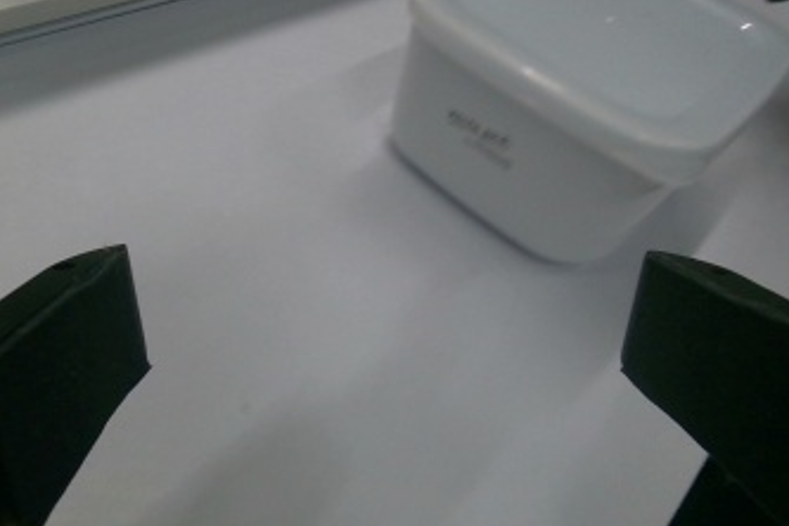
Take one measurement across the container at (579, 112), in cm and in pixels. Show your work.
Physical size ~ 12.0 cm
Edge pixels: (392, 129), (740, 129)
Apparent size = 740 - 392 = 348 px
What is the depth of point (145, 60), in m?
0.234
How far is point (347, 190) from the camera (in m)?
0.205
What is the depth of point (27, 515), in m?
0.065
